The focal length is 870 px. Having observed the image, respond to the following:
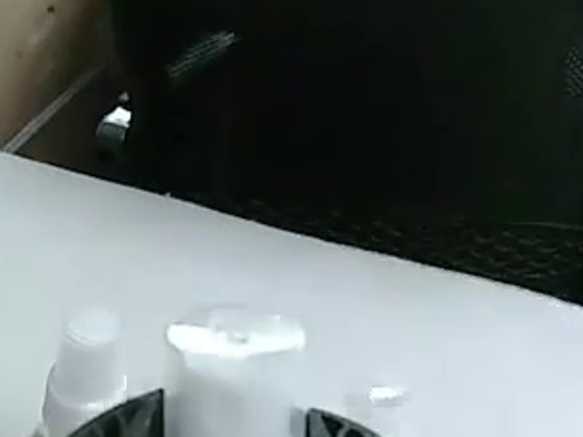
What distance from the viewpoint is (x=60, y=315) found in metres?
0.448

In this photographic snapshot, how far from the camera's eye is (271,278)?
0.496 m

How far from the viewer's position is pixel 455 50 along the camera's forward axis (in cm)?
56.3

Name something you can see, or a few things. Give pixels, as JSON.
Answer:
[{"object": "black mesh chair", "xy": [442, 54]}]

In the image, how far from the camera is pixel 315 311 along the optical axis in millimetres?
479

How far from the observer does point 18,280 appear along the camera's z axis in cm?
46.4

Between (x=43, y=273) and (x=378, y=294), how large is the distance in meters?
0.190

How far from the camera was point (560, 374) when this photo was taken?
18.30 inches

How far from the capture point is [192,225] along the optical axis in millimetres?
526

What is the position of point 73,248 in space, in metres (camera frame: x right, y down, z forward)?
(-0.125, 0.017, 0.493)

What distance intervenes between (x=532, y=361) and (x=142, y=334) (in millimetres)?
208

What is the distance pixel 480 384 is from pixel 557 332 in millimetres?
68

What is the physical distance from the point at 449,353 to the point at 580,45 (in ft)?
0.678

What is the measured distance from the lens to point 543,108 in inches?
22.76

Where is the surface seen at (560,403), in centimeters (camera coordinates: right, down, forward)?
(13.7, 9.4, 44.7)
